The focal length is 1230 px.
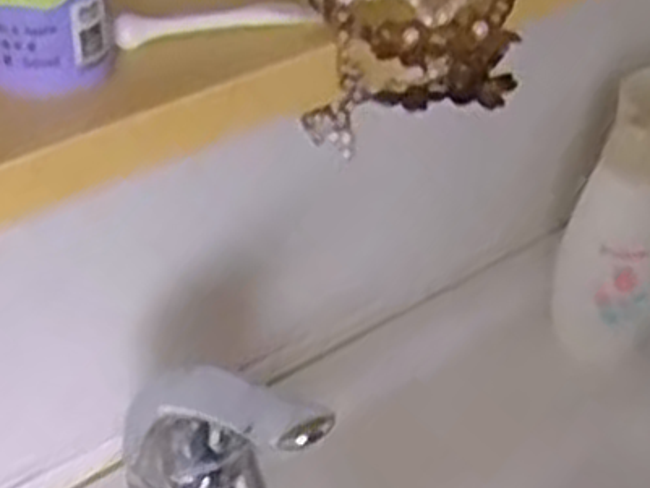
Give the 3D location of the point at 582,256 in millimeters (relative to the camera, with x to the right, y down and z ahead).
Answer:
(134, 7, 637)

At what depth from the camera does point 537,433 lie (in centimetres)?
64.6

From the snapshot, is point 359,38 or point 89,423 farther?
point 89,423

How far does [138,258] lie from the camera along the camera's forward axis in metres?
0.543

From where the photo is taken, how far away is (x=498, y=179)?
0.675 m

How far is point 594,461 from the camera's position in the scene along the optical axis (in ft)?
2.093

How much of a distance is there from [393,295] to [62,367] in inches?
7.56

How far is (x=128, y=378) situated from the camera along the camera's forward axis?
1.821 feet

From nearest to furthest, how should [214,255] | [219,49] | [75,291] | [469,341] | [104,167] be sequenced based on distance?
1. [104,167]
2. [219,49]
3. [75,291]
4. [214,255]
5. [469,341]

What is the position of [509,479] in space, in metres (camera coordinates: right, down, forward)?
(0.100, 0.127, 0.655)

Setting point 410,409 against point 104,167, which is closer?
point 104,167

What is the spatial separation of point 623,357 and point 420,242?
0.126 m

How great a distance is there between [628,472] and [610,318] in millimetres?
81

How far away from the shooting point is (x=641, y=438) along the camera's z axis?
2.069 feet

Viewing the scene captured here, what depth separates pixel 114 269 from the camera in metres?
0.536

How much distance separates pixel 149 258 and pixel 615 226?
0.782ft

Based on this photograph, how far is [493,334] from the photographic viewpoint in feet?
2.173

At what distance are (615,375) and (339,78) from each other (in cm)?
34.6

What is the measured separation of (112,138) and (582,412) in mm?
393

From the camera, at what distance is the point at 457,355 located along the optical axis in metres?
0.652

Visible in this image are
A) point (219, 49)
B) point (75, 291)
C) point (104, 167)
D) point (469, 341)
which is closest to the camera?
point (104, 167)

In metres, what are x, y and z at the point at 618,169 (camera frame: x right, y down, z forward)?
(0.146, -0.037, 0.609)

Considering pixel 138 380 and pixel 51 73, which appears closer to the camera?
pixel 51 73
